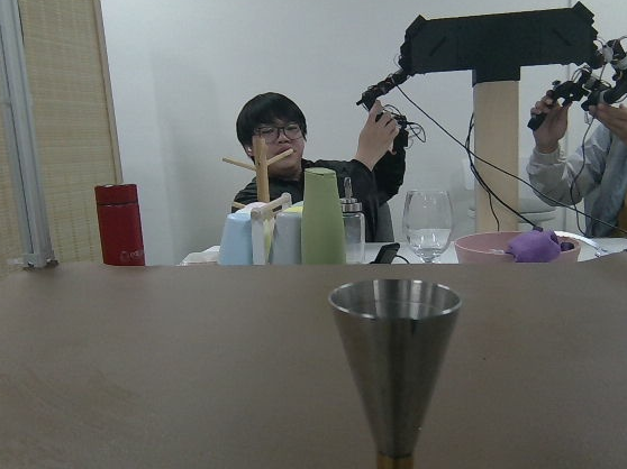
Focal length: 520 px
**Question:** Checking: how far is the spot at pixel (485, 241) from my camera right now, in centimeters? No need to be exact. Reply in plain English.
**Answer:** The depth of the spot at pixel (485, 241) is 94 cm.

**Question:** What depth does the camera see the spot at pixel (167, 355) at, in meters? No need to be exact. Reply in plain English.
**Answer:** The range from the camera to the spot at pixel (167, 355) is 0.45 m.

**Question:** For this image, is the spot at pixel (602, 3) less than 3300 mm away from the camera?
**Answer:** Yes.

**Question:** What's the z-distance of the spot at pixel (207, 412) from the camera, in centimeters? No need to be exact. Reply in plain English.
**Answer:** The spot at pixel (207, 412) appears at a camera distance of 35 cm.

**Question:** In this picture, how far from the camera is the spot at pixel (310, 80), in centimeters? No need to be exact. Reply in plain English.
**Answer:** Relative to the camera, the spot at pixel (310, 80) sits at a depth of 256 cm.

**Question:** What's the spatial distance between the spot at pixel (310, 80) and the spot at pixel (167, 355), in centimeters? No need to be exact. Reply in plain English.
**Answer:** The estimated distance from the spot at pixel (167, 355) to the spot at pixel (310, 80) is 228 cm.

